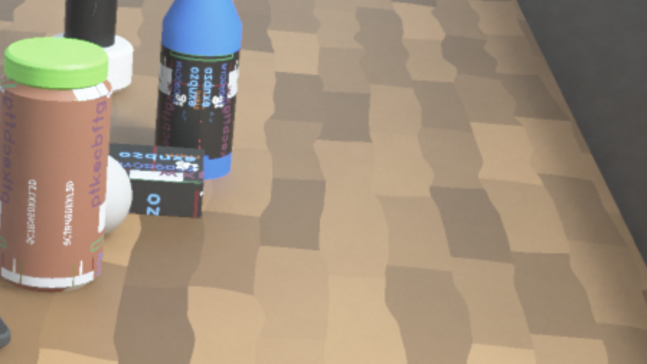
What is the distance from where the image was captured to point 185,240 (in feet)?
3.716

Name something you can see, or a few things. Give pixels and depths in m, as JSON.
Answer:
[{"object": "jar", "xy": [52, 164], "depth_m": 1.002}]

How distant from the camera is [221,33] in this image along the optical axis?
1210 millimetres

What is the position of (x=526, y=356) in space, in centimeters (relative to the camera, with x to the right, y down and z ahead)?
(11.7, 10.0, 101.9)

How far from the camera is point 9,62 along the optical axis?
39.25 inches

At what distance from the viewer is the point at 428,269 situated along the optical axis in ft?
3.697

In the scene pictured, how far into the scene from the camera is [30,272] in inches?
40.34

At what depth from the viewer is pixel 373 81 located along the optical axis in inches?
59.67

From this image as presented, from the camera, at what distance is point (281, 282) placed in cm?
108.4

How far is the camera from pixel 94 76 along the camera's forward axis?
0.999 meters
